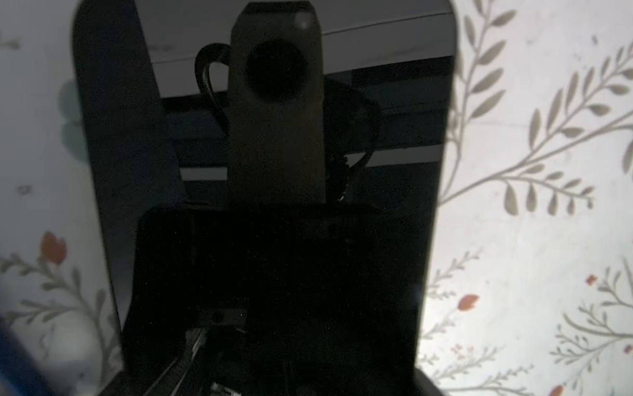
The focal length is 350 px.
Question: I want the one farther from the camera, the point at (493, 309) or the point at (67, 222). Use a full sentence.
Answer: Checking the point at (493, 309) against the point at (67, 222), the farther from the camera turns out to be the point at (493, 309).

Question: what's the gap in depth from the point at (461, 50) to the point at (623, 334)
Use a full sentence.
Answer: With the point at (461, 50) set to zero depth, the point at (623, 334) sits at 53 mm.

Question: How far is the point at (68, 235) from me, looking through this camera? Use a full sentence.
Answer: Seen from the camera, the point at (68, 235) lies at a depth of 77 mm.

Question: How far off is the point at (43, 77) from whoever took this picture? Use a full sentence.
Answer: The distance between the lens and the point at (43, 77) is 67 mm.

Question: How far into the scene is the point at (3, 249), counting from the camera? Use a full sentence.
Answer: The z-distance from the camera to the point at (3, 249) is 73 mm.

